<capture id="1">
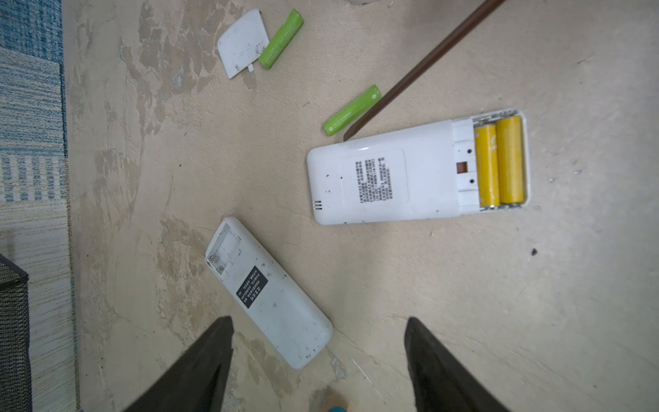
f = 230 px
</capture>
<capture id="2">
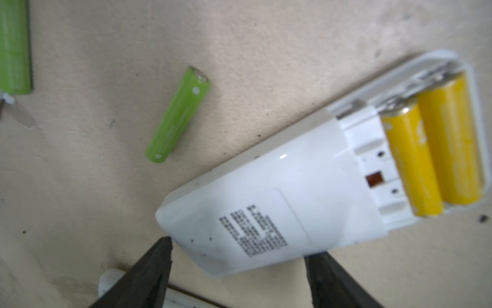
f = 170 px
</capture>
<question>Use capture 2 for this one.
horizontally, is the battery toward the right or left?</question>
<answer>Right</answer>
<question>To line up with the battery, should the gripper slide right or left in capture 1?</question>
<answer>Right</answer>
